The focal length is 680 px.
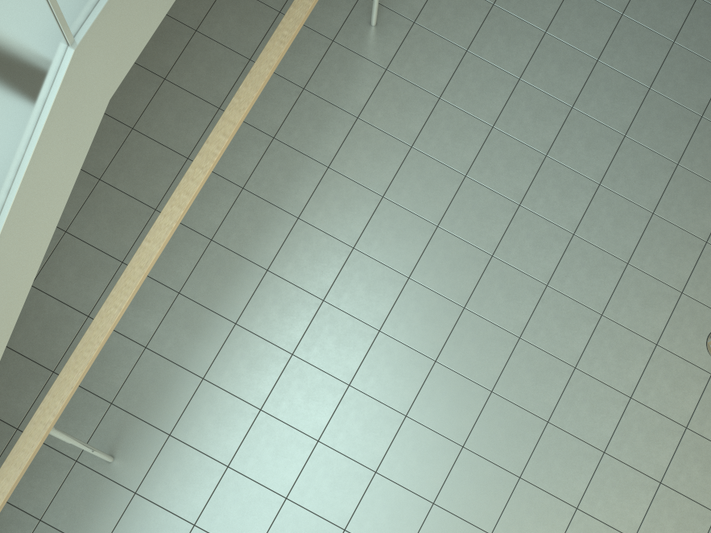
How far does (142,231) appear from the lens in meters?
3.66

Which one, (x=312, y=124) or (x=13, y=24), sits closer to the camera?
(x=13, y=24)

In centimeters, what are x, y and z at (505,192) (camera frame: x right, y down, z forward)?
(79, -36, 387)

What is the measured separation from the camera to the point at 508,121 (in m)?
4.04

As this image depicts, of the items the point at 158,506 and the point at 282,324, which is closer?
the point at 158,506

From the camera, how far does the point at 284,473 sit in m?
3.20

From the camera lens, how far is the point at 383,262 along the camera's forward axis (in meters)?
3.67

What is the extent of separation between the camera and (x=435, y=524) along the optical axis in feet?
10.3

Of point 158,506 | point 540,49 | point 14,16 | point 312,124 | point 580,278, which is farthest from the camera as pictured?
point 540,49

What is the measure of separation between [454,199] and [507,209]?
28cm

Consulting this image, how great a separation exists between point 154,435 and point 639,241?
8.86 feet

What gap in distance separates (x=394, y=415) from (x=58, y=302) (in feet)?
5.74

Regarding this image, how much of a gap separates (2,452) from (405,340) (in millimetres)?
2030

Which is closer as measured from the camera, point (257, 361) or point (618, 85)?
point (257, 361)

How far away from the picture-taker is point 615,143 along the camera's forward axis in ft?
13.2

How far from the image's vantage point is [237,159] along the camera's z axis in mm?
3850

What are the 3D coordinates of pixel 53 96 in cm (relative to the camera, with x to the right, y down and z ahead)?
(-80, -43, 203)

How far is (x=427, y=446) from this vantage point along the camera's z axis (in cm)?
329

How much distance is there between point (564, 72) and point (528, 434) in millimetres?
2010

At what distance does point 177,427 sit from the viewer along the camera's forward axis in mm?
3259

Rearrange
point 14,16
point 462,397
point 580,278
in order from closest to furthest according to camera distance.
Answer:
point 14,16, point 462,397, point 580,278

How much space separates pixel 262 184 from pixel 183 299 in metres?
0.73

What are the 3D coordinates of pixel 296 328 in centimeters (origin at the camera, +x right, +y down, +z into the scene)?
(-30, 30, 350)
